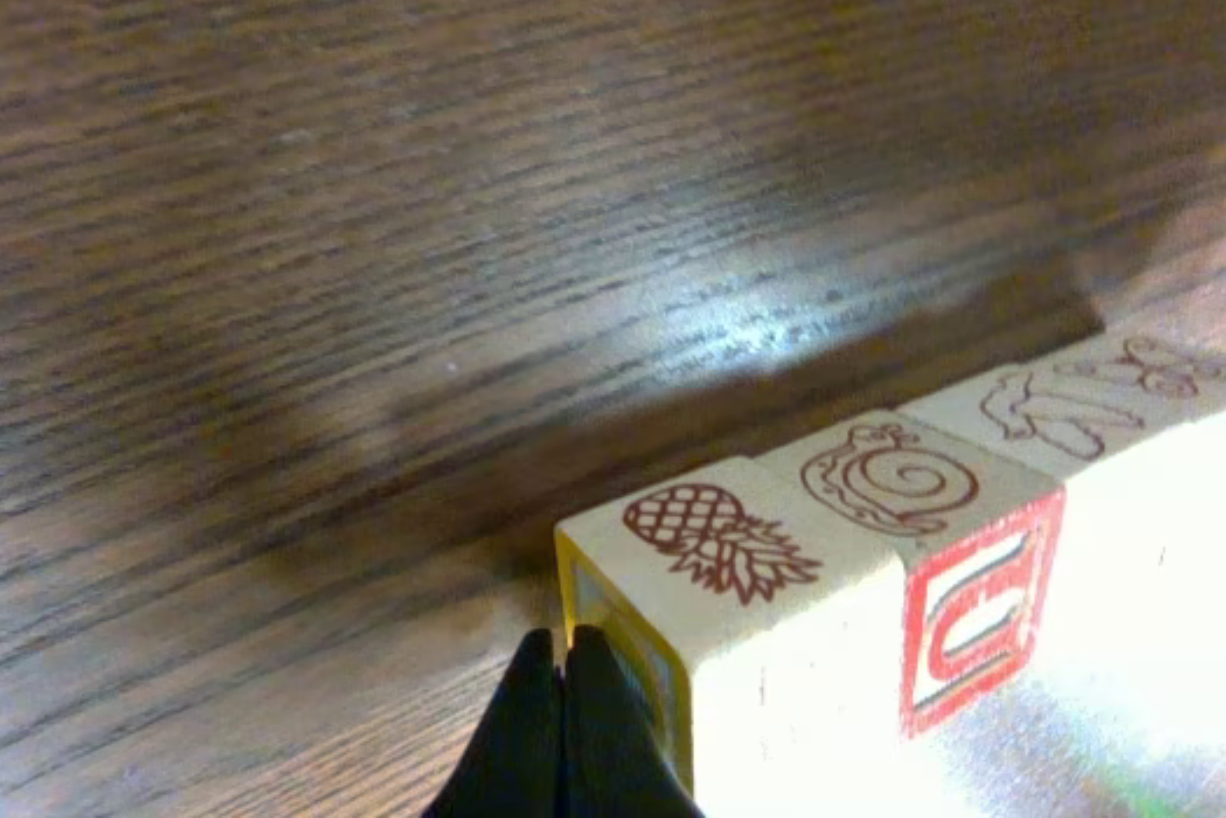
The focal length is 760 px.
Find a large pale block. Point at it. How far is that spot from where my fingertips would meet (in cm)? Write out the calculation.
Where the fingertips would meet: pixel (561, 667), depth ≈ 9.5 cm
Large pale block: pixel (923, 491), depth ≈ 9.9 cm
Ahead = object depth − fingertip depth = 9.9 − 9.5 = 0.4 cm
Right of the fingertips ≈ 4.7 cm
Down from the fingertips ≈ -2.2 cm
Total distance = √(ahead² + right² + down²) = √(0.4² + 4.7² + (-2.2)²) = 5.2 cm
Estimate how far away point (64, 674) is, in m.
0.076
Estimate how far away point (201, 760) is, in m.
0.087
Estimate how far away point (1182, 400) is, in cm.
11.6
